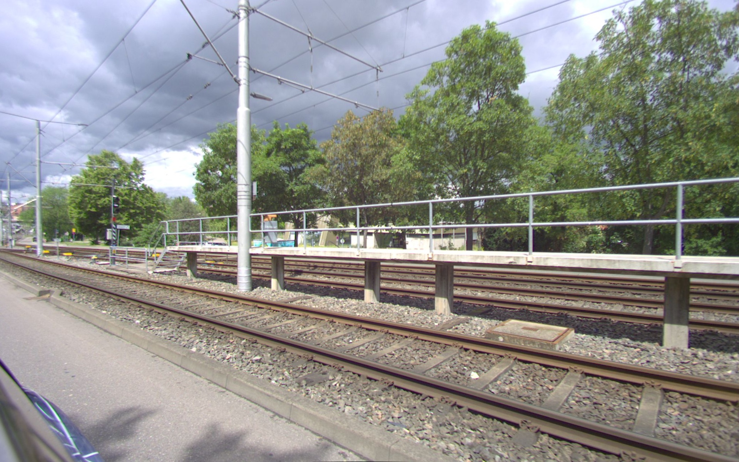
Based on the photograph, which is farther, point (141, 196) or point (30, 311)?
point (141, 196)

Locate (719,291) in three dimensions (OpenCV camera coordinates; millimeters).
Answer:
(7103, 1196, 7679)

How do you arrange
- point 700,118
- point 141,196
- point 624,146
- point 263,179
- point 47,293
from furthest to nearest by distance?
point 141,196, point 263,179, point 624,146, point 700,118, point 47,293

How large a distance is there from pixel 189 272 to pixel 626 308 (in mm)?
14623

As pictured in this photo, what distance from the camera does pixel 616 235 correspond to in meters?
31.8

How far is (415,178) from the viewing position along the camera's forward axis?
2051 cm

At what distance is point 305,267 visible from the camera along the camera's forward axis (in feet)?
52.2

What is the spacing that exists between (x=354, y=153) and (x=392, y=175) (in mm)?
2733

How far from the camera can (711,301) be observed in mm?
7202

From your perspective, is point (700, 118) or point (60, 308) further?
point (700, 118)

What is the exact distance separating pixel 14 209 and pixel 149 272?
192 feet

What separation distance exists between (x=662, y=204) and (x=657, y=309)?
1246cm

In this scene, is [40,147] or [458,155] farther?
[40,147]

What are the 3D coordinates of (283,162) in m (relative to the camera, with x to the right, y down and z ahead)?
(-5.28, -4.27, 25.11)

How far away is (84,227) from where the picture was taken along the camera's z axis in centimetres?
6953

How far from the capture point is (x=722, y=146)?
12650 mm

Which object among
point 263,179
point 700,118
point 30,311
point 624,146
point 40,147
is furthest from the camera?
point 40,147

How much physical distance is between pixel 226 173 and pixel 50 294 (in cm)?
2497

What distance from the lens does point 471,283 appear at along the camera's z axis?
34.7ft

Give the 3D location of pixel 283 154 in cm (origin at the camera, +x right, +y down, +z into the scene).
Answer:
(-533, -486, 2552)

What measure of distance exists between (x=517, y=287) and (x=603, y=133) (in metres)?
9.23

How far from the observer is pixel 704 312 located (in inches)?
253

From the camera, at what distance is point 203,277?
537 inches
